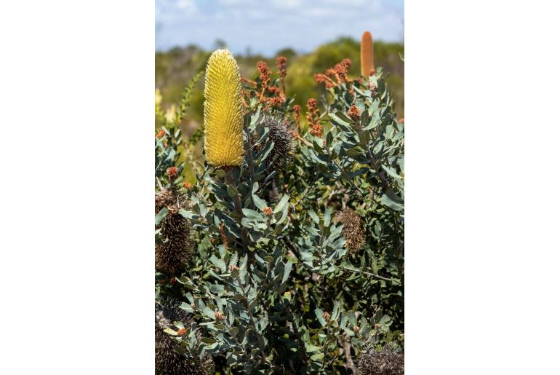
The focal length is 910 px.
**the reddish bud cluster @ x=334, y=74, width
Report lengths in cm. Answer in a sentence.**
It measures about 4 cm.

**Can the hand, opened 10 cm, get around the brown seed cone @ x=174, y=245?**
yes

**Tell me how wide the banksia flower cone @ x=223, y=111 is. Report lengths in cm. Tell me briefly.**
Something like 7 cm.

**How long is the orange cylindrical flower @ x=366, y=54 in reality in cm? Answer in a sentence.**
I'd put the orange cylindrical flower @ x=366, y=54 at 10 cm.

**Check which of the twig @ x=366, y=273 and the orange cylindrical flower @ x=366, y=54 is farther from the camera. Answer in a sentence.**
The orange cylindrical flower is further away.

